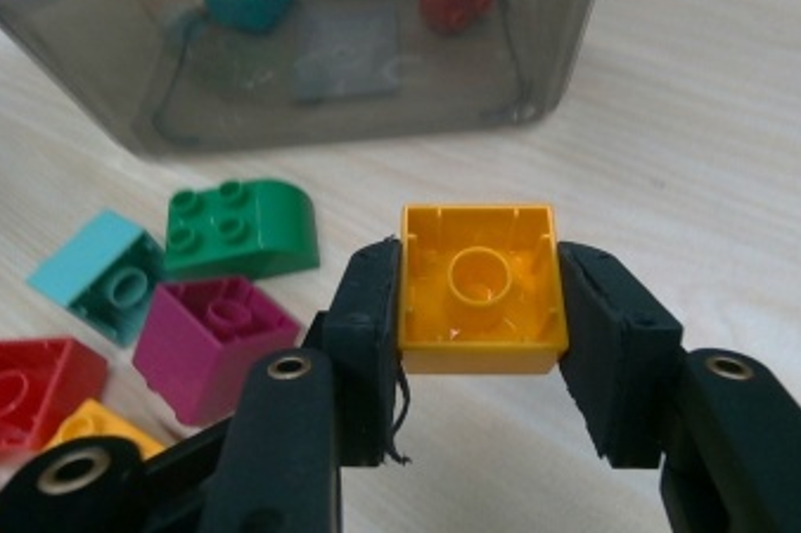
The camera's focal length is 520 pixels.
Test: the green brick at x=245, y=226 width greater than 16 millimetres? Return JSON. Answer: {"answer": true}
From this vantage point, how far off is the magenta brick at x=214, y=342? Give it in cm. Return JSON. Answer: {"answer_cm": 13.9}
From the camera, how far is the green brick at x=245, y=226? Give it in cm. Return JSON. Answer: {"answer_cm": 17.2}
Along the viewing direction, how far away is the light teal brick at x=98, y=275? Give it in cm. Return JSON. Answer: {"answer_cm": 15.5}
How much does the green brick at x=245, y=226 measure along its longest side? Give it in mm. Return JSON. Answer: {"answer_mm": 50}
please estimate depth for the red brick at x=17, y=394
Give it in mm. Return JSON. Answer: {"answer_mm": 151}
